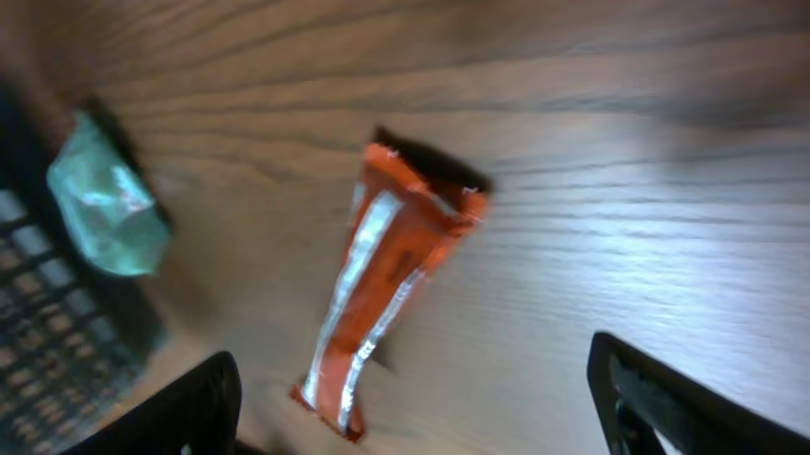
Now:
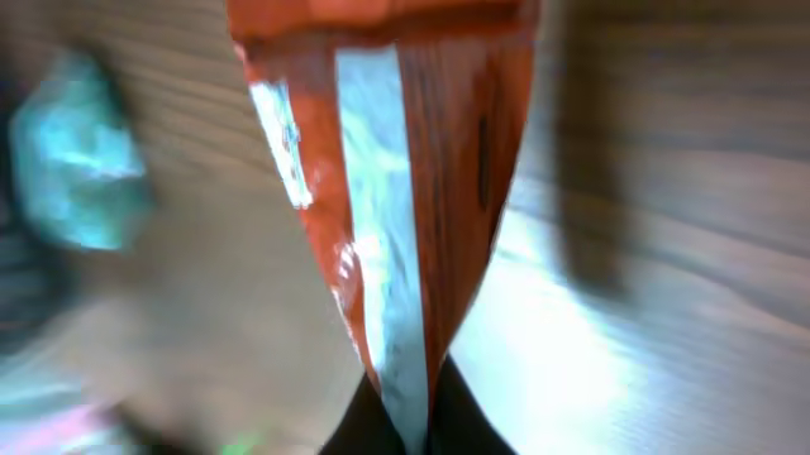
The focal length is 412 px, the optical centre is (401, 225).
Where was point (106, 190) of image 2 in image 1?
[126, 222]
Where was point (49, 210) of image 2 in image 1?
[85, 250]
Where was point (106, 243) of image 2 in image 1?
[134, 268]
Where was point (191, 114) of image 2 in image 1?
[162, 132]
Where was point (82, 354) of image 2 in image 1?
hidden
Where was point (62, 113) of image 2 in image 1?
[68, 161]
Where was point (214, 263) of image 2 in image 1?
[226, 267]
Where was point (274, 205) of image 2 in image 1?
[243, 192]
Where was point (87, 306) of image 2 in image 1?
[165, 341]
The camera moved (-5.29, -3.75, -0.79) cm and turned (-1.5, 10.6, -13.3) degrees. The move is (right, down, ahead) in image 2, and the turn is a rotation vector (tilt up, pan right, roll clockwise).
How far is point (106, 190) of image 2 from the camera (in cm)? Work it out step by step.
Same point in image 1: (126, 222)
Lens distortion: small
With the camera's turn undone = (126, 222) rotated by (1.5, -10.6, 13.3) degrees = (10, 127)
Disparity in x = 10 - 106 = -96 px
Pixels from centre = 10 - 401 = -391 px
Depth = (focal length * move right - pixels from centre * move ahead) / disparity = (412 * (-5.29) - (-391) * (-0.79)) / (-96) = (-2179.48 - 308.89) / (-96) = -2488.37 / (-96) = 25.9 cm
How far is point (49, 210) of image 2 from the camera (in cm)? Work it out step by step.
Same point in image 1: (85, 250)
Lens distortion: small
With the camera's turn undone = (85, 250) rotated by (1.5, -10.6, 13.3) degrees = (-53, 146)
Disparity in x = -53 - 49 = -102 px
Pixels from centre = -53 - 401 = -454 px
Depth = (focal length * move right - pixels from centre * move ahead) / disparity = (412 * (-5.29) - (-454) * (-0.79)) / (-102) = (-2179.48 - 358.66) / (-102) = -2538.14 / (-102) = 24.9 cm
